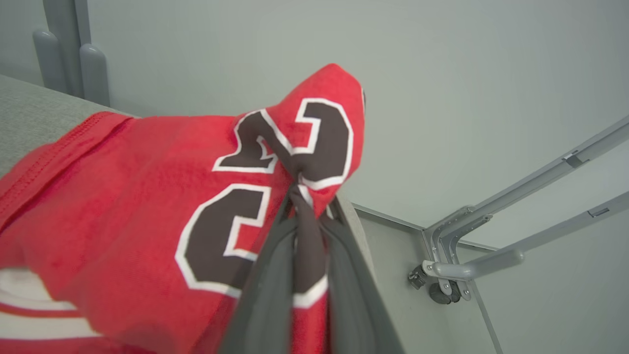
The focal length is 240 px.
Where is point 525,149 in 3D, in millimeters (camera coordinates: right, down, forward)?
(514, -59, 562)

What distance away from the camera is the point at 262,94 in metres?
0.45

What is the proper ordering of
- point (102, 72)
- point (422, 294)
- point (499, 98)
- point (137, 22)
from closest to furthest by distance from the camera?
1. point (137, 22)
2. point (102, 72)
3. point (499, 98)
4. point (422, 294)

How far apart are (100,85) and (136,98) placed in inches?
2.35

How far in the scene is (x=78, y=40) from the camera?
1.187 ft

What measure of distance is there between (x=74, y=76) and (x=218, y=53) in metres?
0.26

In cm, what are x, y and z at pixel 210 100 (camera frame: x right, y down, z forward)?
(-19.5, -14.2, 45.6)

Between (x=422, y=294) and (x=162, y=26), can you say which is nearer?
(x=162, y=26)

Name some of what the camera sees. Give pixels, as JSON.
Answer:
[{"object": "bench", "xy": [29, 113]}, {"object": "folded red garment", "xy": [122, 206]}]

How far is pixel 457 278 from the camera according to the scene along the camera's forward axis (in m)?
0.65

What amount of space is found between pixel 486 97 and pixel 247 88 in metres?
0.47

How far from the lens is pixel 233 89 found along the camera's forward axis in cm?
44.2

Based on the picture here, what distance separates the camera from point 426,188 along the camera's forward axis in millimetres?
682

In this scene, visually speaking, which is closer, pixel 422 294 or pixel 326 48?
pixel 326 48

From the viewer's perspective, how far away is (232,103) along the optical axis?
46.3 centimetres

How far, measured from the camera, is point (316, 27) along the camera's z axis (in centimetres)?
37.0

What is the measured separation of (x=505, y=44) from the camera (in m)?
0.39

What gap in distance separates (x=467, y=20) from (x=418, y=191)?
44.2 cm
